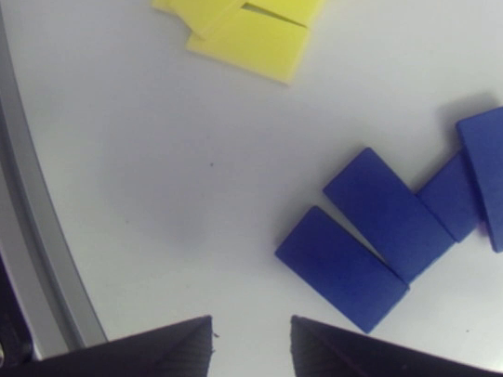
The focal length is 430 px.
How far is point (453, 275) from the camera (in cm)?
13.0
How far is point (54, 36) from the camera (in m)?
0.174
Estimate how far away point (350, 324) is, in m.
0.141
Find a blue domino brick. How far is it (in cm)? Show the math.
Pixel: (324, 255)
Opposite edges: (294, 228), (388, 310)
Apparent span = √((388 - 294)² + (310 - 228)²) = 125 px
True span ≈ 4.2 cm
Distance from the camera = focal length × true span / apparent span = 430 × 4.2 / 125 = 14.4 cm
